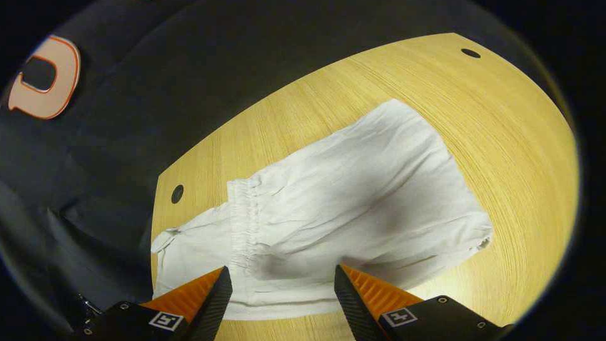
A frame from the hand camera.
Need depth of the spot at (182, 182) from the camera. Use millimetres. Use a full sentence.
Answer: The spot at (182, 182) has a depth from the camera of 440 millimetres.
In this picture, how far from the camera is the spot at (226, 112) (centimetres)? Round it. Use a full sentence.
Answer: The spot at (226, 112) appears at a camera distance of 43 centimetres.
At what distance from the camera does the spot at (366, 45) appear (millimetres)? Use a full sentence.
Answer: From the viewpoint of this photo, the spot at (366, 45) is 372 millimetres away.
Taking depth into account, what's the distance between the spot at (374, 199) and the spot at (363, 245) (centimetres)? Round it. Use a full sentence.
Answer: The Euclidean distance from the spot at (374, 199) to the spot at (363, 245) measures 5 centimetres.
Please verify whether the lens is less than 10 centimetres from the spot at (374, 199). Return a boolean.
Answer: false
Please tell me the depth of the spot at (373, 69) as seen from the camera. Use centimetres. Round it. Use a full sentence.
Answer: The spot at (373, 69) appears at a camera distance of 35 centimetres.
